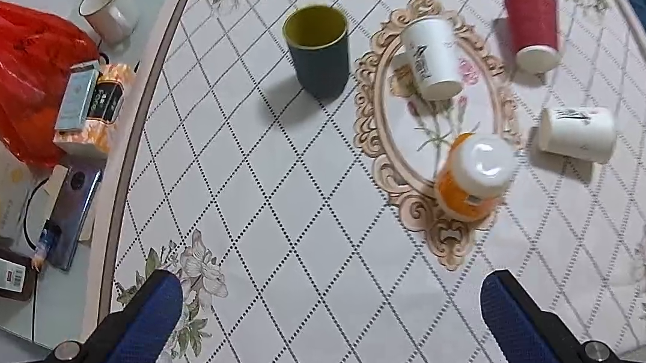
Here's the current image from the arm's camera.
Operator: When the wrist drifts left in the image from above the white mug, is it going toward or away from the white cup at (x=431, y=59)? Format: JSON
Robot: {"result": "away from"}
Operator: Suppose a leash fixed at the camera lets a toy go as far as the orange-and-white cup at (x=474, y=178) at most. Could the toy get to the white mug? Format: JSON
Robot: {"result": "no"}
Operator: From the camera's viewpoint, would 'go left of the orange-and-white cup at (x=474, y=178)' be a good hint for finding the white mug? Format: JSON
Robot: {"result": "yes"}
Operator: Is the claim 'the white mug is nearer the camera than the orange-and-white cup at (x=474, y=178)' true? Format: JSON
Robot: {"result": "no"}
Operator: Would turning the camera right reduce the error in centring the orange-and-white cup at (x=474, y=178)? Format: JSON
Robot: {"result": "yes"}
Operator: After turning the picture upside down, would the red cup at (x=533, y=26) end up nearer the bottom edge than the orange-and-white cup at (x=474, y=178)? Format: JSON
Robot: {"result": "yes"}
